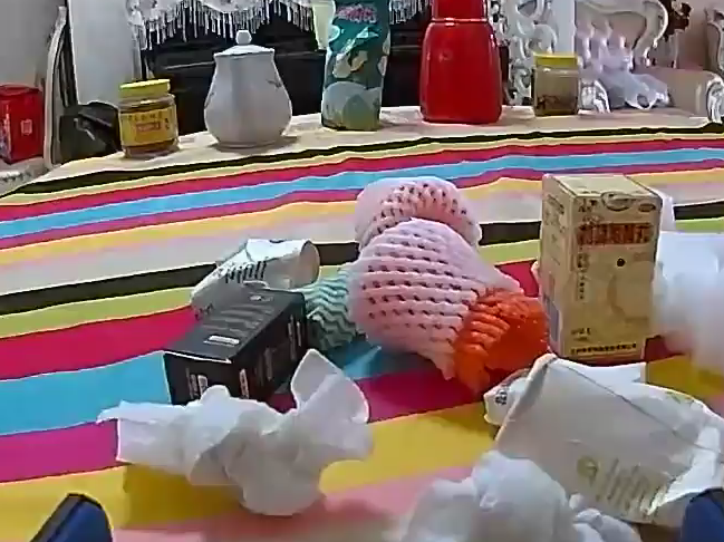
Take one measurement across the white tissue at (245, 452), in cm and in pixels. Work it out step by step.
Actual size ≈ 4.8 cm
Edge pixels: (229, 393), (263, 513)
Size in the image = √((263 − 229)² + (513 − 393)²) = 125 px
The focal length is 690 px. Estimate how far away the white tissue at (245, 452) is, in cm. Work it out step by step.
Depth = focal length × actual size ÷ size in the image = 690 × 4.8 ÷ 125 = 26.5 cm
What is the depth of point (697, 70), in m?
3.821
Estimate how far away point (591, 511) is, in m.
0.235
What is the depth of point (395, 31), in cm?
281.3
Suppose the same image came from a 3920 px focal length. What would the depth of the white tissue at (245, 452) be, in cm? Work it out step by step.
Depth = focal length × actual size ÷ size in the image = 3920 × 4.8 ÷ 125 = 150.5 cm
